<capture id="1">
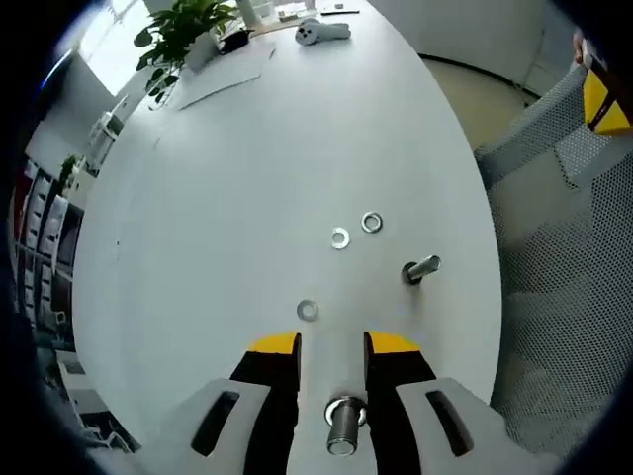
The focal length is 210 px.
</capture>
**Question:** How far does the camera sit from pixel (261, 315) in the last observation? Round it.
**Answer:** 18cm

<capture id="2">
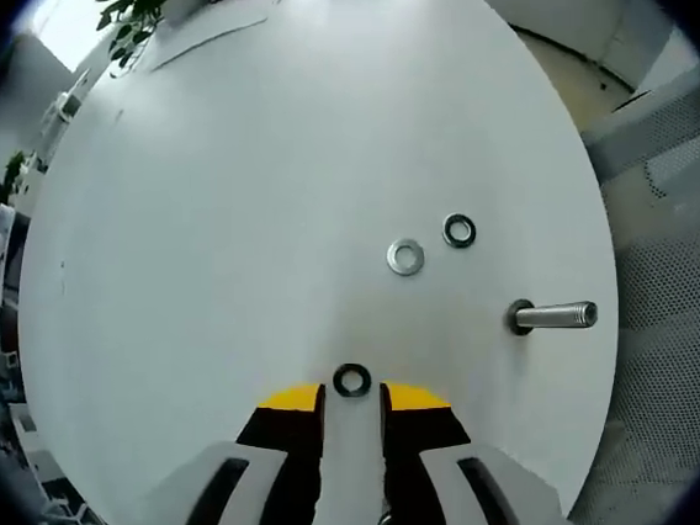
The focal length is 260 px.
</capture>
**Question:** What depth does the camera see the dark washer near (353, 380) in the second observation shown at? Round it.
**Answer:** 12cm

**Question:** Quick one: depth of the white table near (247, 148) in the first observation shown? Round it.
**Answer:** 24cm

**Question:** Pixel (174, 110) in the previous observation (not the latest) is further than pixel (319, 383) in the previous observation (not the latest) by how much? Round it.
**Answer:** 20cm

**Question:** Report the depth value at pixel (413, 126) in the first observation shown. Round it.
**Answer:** 21cm

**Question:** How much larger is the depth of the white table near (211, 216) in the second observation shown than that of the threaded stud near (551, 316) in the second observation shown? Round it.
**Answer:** 7cm

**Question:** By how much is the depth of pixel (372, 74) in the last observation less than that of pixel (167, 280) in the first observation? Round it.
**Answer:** 4cm

